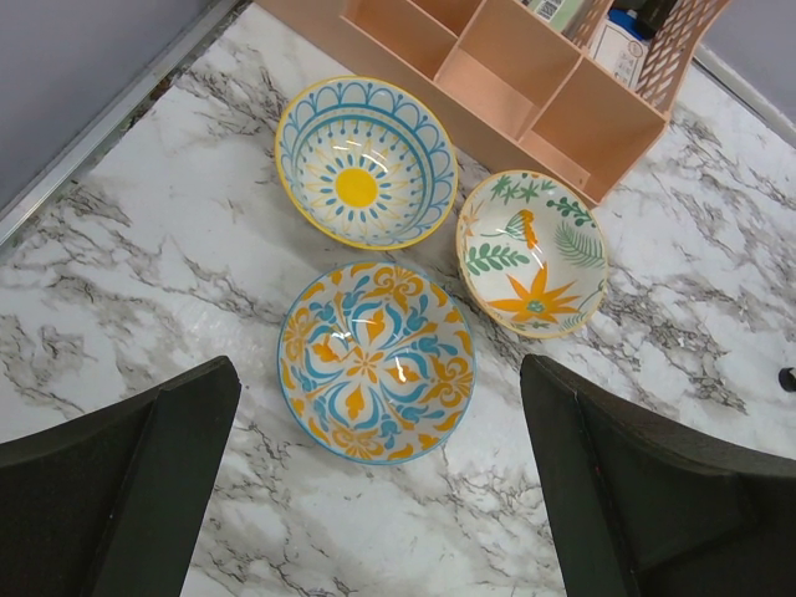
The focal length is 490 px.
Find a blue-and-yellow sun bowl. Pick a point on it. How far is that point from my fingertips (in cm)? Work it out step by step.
Where the fingertips would meet: pixel (378, 365), depth ≈ 14.9 cm
Blue-and-yellow sun bowl: pixel (366, 158), depth ≈ 36.1 cm
Ahead = object depth - fingertip depth = 36.1 - 14.9 = 21.2 cm
Right of the fingertips ≈ -2.0 cm
Down from the fingertips ≈ -12.7 cm
Total distance = √(ahead² + right² + down²) = √(21.2² + (-2.0)² + (-12.7)²) = 24.8 cm
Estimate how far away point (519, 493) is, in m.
0.355
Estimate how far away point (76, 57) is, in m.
0.297
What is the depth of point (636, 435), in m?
0.083
